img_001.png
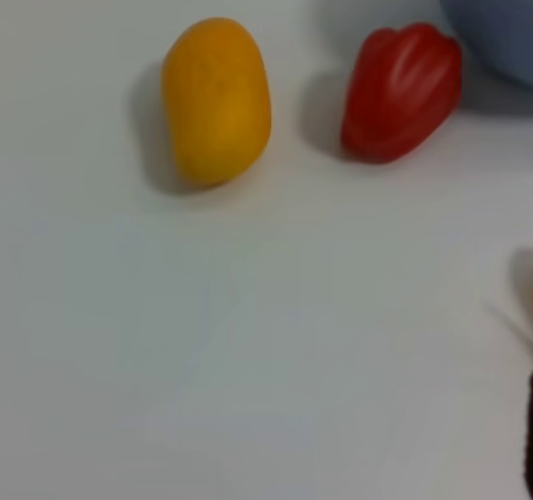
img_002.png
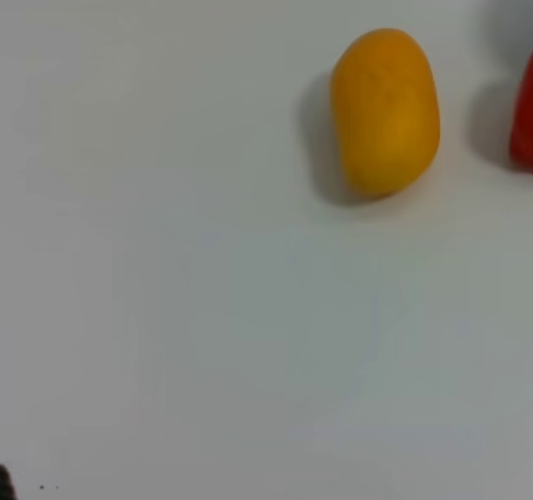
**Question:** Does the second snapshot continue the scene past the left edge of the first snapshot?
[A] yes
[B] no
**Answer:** A

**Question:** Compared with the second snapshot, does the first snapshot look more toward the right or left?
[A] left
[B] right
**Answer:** B

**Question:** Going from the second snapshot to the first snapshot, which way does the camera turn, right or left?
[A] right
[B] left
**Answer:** A

